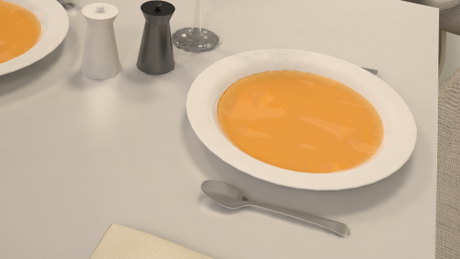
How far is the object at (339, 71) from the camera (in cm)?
89.9
